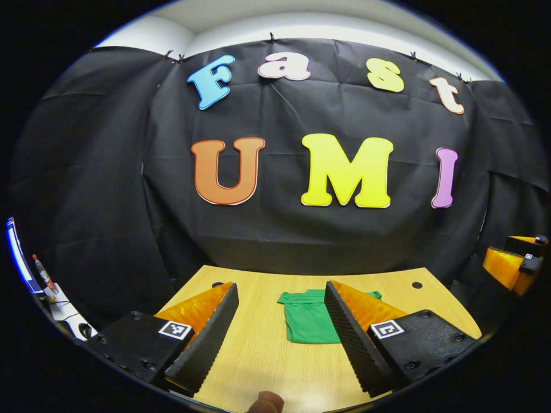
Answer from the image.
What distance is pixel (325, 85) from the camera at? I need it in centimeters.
around 58.2 cm
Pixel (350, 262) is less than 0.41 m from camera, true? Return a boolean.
false
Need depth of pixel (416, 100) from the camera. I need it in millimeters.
around 504 mm
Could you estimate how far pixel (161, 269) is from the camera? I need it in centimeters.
around 73.3 cm
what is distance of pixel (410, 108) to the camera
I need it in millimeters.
around 526 mm
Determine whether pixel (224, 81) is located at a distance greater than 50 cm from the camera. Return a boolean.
true
